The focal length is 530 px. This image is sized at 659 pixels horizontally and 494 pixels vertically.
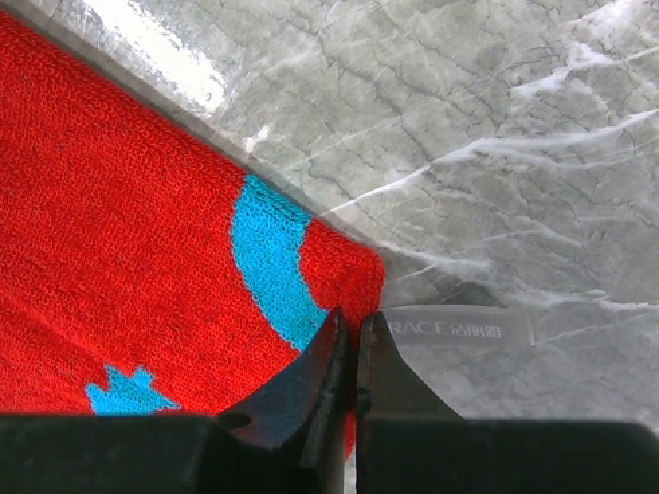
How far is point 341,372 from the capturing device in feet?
0.329

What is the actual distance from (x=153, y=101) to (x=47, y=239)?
4.9 cm

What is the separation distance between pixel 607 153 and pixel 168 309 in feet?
0.400

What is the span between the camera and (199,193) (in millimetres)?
135

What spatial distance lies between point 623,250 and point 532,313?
29mm

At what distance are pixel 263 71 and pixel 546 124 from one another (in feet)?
0.222

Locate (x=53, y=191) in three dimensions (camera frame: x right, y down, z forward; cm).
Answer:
(-7.0, -1.4, 14.0)

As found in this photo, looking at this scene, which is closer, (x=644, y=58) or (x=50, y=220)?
(x=644, y=58)

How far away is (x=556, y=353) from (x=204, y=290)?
0.101 metres

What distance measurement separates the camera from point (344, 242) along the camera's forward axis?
13.8cm

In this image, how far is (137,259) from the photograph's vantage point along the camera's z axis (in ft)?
0.477

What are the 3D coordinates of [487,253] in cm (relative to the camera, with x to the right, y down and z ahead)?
(4.2, 0.2, 13.7)

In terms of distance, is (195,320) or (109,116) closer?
(109,116)

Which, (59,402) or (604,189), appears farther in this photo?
(59,402)

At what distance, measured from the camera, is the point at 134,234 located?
0.466ft

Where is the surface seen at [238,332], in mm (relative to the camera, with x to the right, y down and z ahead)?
(-25, 24, 151)

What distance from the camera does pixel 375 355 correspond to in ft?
0.345

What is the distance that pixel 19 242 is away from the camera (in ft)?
0.486

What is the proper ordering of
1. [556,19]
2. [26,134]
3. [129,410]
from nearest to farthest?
[556,19] → [26,134] → [129,410]

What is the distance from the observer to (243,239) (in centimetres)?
13.9

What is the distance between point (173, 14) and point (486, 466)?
121 millimetres

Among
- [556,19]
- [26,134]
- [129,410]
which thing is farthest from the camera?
[129,410]

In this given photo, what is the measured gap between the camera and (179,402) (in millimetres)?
165
